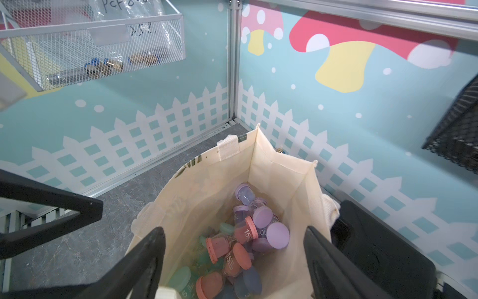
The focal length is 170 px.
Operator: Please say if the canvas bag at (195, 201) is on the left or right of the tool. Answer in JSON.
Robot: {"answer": "left"}
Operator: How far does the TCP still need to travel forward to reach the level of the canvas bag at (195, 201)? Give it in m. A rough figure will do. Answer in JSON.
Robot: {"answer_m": 0.16}
